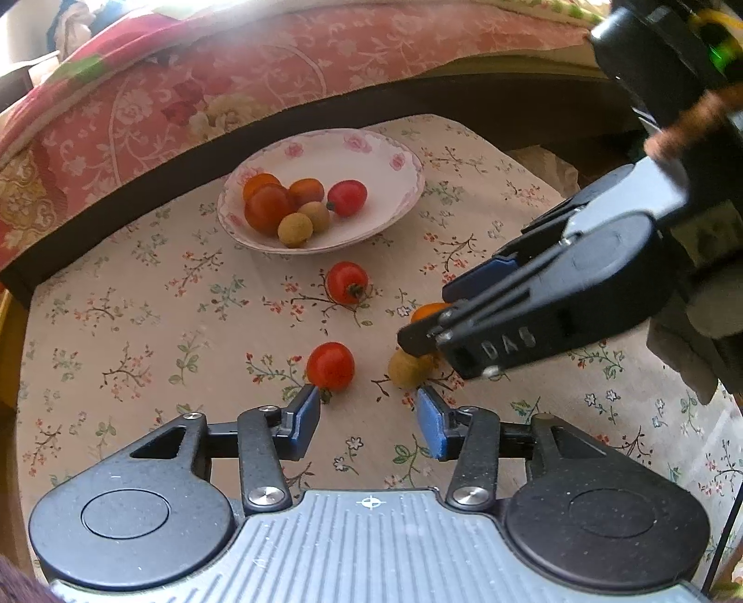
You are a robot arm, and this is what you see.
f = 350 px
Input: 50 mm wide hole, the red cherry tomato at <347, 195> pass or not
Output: yes
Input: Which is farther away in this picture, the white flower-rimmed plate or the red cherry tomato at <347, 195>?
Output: the white flower-rimmed plate
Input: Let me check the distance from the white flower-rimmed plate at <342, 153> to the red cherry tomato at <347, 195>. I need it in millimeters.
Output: 94 mm
